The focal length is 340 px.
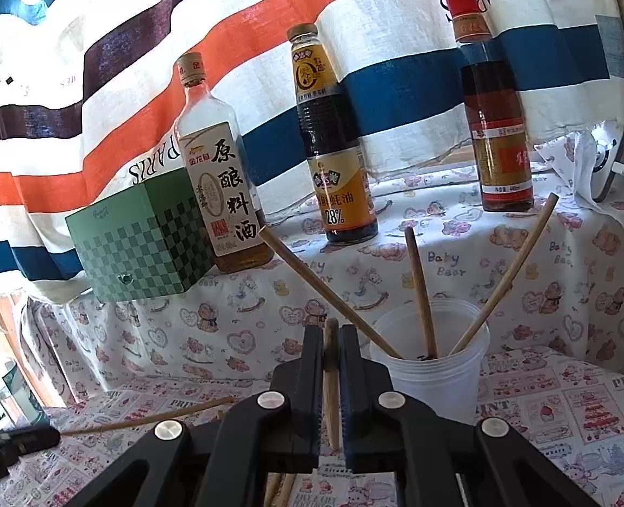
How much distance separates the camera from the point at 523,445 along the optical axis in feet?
0.185

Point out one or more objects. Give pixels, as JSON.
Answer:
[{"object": "clear cup", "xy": [430, 365]}]

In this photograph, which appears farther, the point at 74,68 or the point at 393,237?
the point at 74,68

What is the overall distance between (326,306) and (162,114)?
14.08 inches

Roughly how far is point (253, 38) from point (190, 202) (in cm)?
21.4

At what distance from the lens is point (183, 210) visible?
14.82 inches

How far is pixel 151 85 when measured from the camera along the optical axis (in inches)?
15.53

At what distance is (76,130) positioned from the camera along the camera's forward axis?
1.446ft

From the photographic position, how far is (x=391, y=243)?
0.326m

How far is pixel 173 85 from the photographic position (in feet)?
1.259

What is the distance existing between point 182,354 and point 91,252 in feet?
0.602

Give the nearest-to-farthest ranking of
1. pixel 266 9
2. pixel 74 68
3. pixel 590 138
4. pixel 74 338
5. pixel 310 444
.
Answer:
pixel 310 444 → pixel 590 138 → pixel 266 9 → pixel 74 68 → pixel 74 338

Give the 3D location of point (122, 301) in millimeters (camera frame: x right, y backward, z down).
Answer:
(-273, -421, 70)

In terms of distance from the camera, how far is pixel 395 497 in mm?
204

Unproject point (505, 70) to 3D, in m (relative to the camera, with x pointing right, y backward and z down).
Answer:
(0.198, -0.264, -0.190)

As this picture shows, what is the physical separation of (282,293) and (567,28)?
443mm

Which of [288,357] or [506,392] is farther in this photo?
[288,357]

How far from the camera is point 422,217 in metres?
0.376
